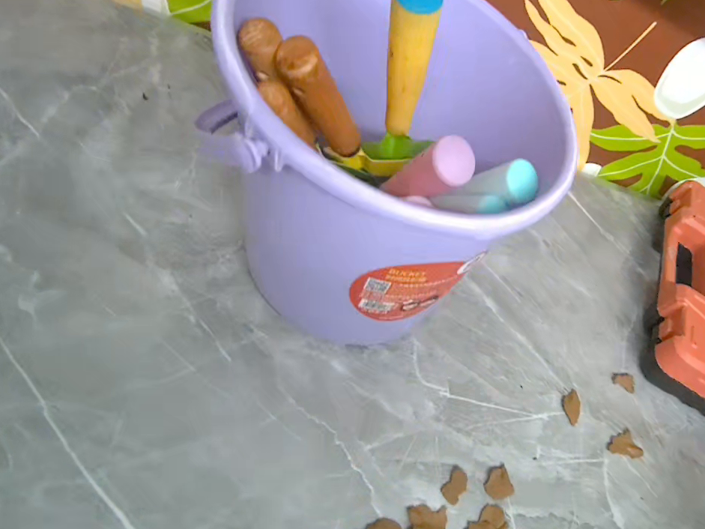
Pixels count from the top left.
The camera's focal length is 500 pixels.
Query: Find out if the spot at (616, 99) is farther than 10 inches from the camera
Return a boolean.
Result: True
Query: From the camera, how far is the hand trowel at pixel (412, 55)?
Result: 11.0 inches.
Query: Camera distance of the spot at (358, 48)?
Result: 14.5 inches.
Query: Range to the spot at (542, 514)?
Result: 13.6 inches.
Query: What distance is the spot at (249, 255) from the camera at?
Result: 15.0 inches.
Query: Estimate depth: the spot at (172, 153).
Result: 17.5 inches.
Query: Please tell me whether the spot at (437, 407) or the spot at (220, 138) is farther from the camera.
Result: The spot at (437, 407).
